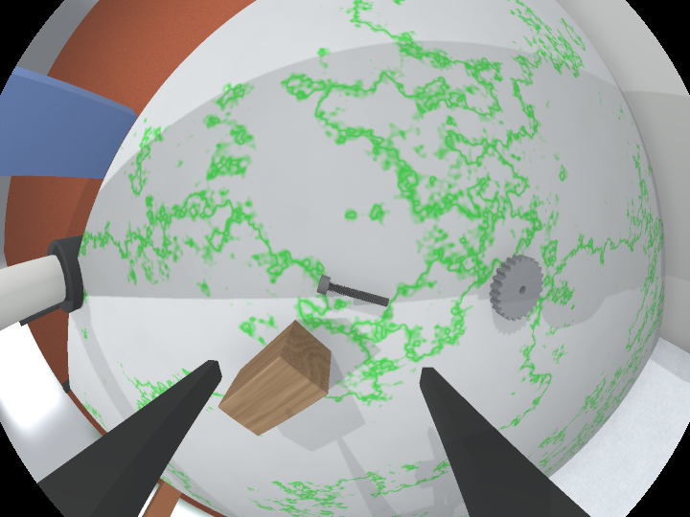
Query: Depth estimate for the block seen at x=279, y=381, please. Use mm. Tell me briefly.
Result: Close to 112 mm.
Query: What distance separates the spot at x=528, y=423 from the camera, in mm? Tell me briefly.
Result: I'd estimate 189 mm.
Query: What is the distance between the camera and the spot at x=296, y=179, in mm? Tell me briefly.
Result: Maybe 138 mm.
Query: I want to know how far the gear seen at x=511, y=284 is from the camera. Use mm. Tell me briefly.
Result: Estimated at 140 mm.
